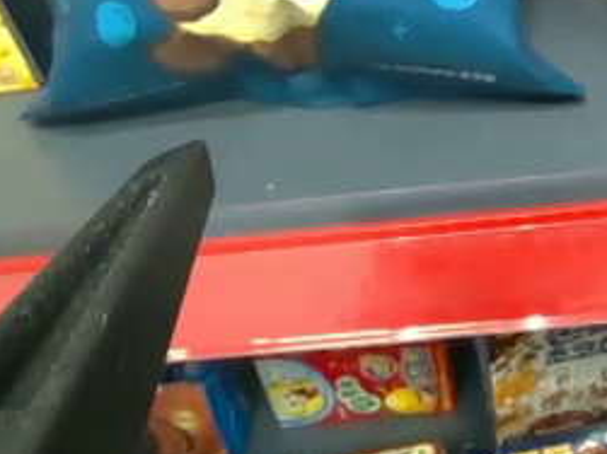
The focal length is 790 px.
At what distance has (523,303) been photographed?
0.248 meters

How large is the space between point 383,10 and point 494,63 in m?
0.040

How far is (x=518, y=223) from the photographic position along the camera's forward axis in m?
0.243

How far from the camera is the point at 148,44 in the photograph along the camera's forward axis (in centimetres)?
27.2

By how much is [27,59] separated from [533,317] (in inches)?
8.48

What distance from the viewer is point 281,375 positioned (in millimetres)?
587

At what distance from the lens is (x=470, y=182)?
0.252 metres

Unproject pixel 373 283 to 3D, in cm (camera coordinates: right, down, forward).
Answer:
(2.3, 1.8, 25.6)

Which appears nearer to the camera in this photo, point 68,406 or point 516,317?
point 68,406

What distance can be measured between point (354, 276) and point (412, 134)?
55mm

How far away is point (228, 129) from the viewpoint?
0.298m

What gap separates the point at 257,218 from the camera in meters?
0.263

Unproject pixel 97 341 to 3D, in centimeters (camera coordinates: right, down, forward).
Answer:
(-2.1, 1.2, 9.3)

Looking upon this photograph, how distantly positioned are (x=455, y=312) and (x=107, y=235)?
164 millimetres

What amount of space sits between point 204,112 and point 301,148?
0.154ft

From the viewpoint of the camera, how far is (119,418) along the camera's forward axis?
99mm

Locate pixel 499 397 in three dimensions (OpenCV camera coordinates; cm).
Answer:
(13.4, 11.6, 54.2)

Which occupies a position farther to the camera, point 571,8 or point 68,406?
point 571,8

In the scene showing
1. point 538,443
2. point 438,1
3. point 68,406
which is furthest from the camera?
point 538,443

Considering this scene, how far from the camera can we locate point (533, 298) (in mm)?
247

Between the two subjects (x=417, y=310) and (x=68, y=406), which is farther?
(x=417, y=310)

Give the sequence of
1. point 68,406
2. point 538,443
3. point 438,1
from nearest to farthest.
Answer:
point 68,406 → point 438,1 → point 538,443

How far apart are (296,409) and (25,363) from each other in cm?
52.9
